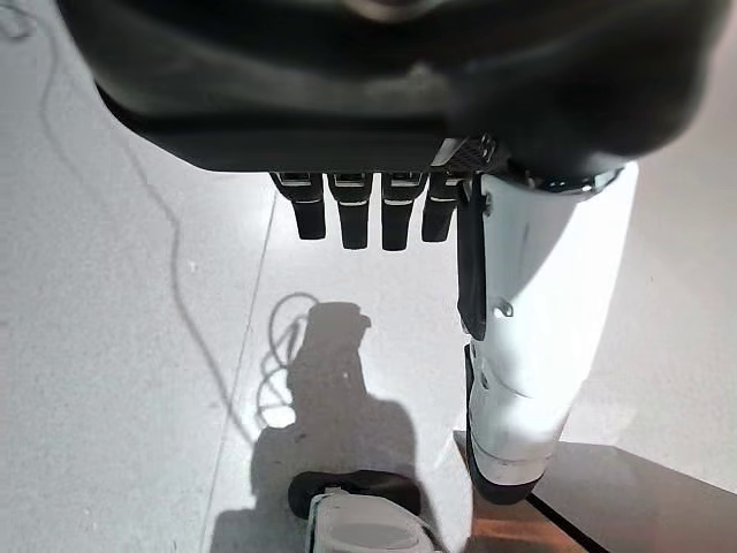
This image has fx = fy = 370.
### The spot at (x=204, y=303) is how far from the camera?
55.3 cm

### what depth is the spot at (x=371, y=469) at
50.5 cm

### Depth reading at the spot at (x=143, y=165)?
61.6 cm

### Depth of the spot at (x=363, y=305) from the viewer?
57.9 cm

